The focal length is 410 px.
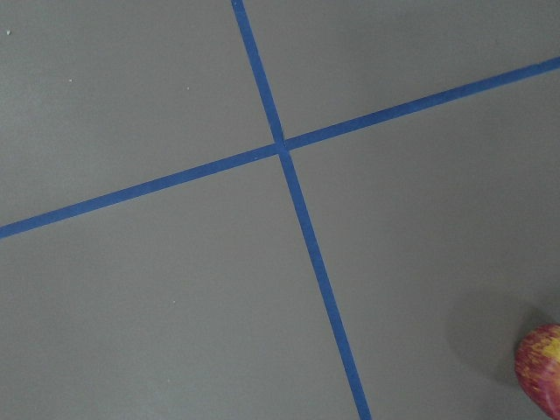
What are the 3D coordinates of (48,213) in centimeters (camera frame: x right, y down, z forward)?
(-20.5, 0.1, 36.0)

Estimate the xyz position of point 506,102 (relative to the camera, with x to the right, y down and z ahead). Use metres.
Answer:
(0.197, -0.095, 0.353)

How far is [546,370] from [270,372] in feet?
0.717

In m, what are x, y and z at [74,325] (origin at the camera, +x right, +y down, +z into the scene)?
(-0.182, 0.101, 0.360)

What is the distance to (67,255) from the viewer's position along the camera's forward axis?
0.360m

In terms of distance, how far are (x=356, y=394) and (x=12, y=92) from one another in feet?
1.329

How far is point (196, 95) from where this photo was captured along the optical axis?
0.357 m

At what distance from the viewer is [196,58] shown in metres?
0.357

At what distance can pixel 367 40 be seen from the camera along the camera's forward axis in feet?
1.164

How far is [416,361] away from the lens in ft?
1.165

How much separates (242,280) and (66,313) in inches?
6.27

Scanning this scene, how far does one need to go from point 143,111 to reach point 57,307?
19.0cm

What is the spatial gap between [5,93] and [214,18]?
198 mm

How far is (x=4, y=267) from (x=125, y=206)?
121 mm

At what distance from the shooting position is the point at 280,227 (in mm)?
357

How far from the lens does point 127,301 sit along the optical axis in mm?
359

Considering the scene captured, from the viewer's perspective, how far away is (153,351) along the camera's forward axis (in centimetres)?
35.9

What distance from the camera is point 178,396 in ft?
1.176
